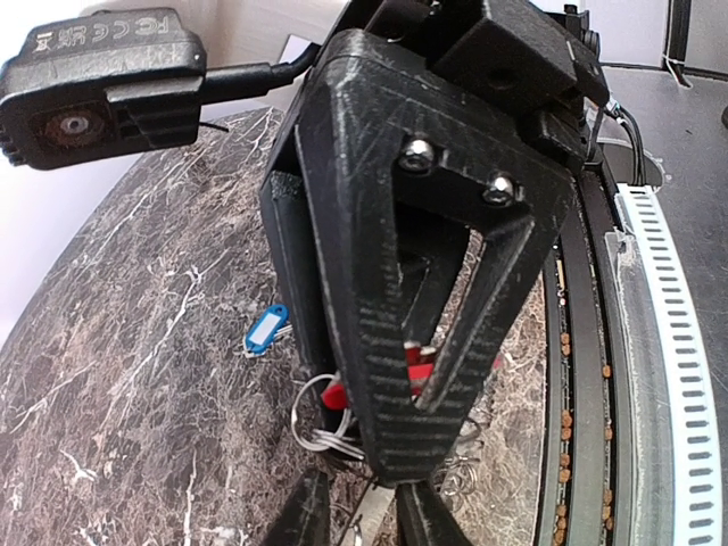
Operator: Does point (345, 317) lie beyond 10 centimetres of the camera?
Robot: nope
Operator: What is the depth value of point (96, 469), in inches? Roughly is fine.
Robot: 10 inches
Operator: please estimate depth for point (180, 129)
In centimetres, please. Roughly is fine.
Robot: 8 centimetres
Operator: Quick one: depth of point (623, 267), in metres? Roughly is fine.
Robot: 0.26 metres
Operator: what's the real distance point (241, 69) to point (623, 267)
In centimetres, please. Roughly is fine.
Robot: 30 centimetres
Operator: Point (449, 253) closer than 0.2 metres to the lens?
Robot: yep
